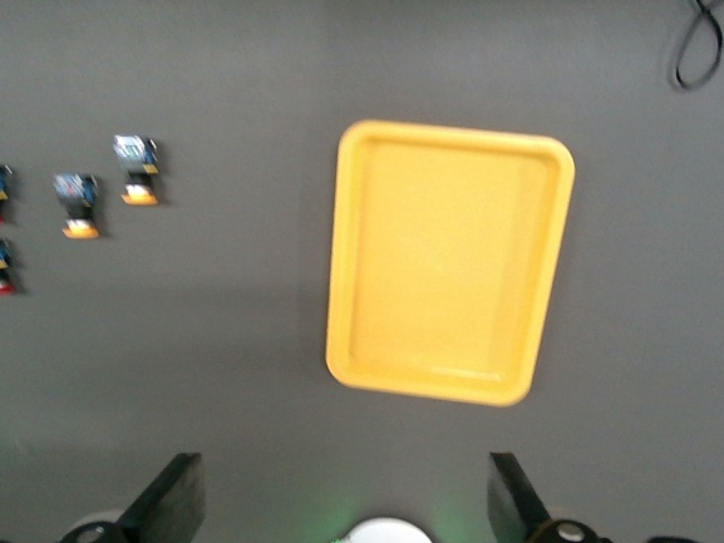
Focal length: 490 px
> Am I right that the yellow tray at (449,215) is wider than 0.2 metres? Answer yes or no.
yes
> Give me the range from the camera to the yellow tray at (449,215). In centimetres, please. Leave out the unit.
59.5
